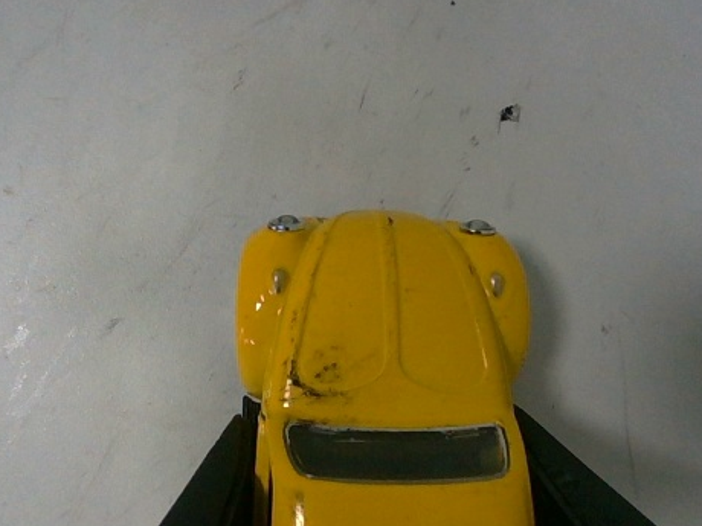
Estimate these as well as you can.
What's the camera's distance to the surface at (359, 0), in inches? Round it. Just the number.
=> 5
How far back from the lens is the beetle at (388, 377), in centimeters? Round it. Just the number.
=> 8
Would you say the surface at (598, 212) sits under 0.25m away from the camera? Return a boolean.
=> True
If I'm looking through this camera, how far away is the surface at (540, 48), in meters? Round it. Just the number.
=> 0.13
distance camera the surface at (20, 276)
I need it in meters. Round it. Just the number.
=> 0.11
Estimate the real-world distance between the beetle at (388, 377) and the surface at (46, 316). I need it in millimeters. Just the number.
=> 68
